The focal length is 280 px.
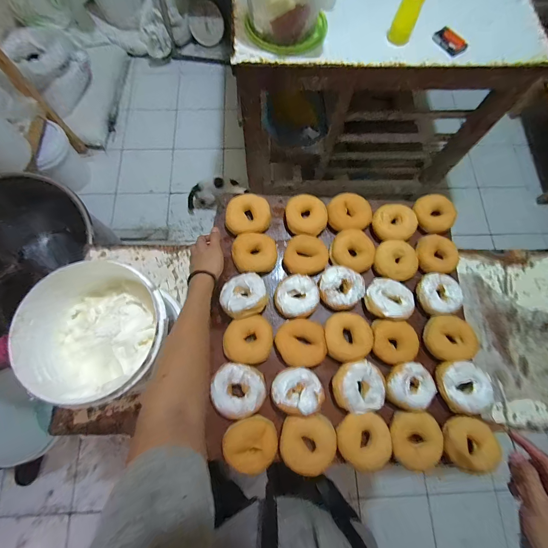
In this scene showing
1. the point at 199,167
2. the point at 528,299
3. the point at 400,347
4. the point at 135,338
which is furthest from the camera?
the point at 199,167

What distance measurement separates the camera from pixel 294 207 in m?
0.642

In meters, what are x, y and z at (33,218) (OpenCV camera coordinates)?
(-0.992, -0.231, 1.149)

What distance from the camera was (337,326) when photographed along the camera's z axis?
579 millimetres

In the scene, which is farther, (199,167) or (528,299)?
(199,167)

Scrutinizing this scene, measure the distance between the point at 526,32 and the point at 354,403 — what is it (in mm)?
1462

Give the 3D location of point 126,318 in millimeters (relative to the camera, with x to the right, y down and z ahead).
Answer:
(-271, 82, 513)

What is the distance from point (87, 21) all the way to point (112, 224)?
1.507 m

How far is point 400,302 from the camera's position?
0.597 meters

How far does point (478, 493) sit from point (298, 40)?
1.932 m

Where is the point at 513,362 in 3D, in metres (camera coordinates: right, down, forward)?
(0.524, 0.194, 0.609)

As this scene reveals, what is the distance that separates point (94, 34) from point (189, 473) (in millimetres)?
2730

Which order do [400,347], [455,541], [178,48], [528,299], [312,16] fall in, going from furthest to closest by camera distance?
[178,48]
[455,541]
[312,16]
[528,299]
[400,347]

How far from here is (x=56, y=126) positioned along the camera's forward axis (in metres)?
1.504

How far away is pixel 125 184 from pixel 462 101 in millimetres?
1789

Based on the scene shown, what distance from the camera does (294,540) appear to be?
420 mm

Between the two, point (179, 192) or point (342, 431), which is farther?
point (179, 192)

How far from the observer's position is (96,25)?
1.928 m

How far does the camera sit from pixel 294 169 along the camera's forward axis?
56.33 inches

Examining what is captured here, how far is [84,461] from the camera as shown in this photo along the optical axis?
4.260ft

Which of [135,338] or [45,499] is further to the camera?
[45,499]

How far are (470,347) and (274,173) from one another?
3.734 ft

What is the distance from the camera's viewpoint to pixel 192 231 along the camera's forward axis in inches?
62.20
